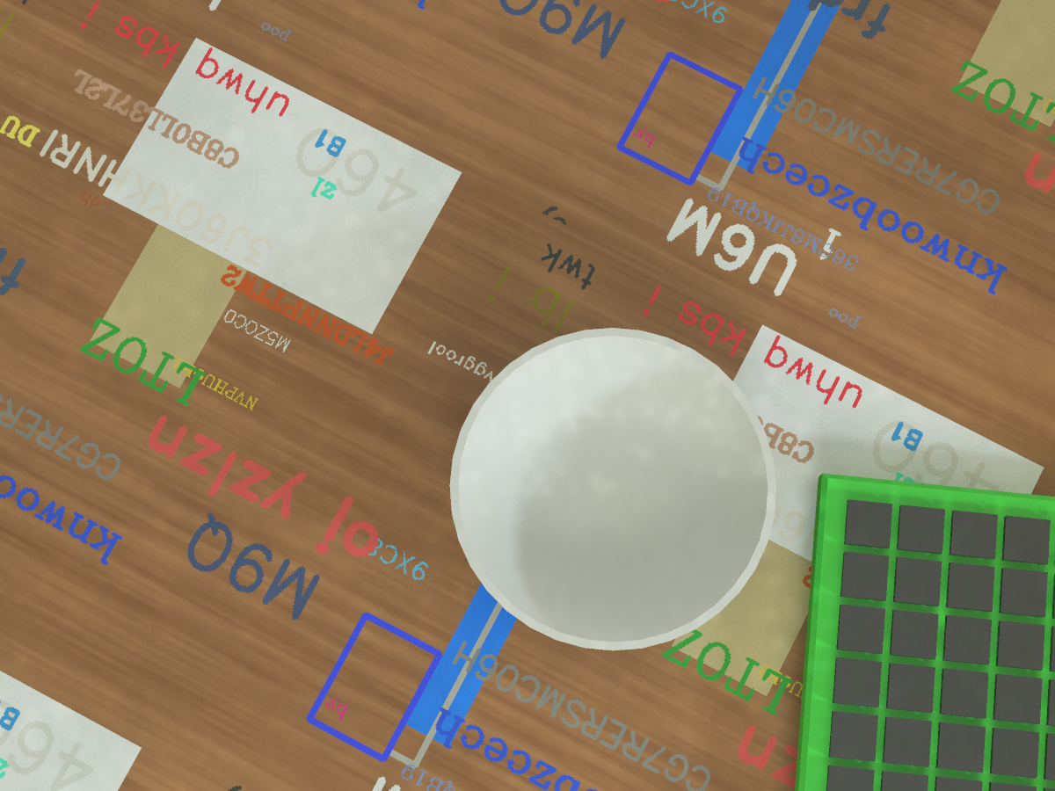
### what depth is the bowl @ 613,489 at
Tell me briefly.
The bowl @ 613,489 sits 75.4 centimetres from the camera.

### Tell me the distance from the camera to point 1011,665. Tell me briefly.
In camera coordinates, point 1011,665 has a depth of 72.9 centimetres.

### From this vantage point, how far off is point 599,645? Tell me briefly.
The photo places point 599,645 at a depth of 71.5 centimetres.

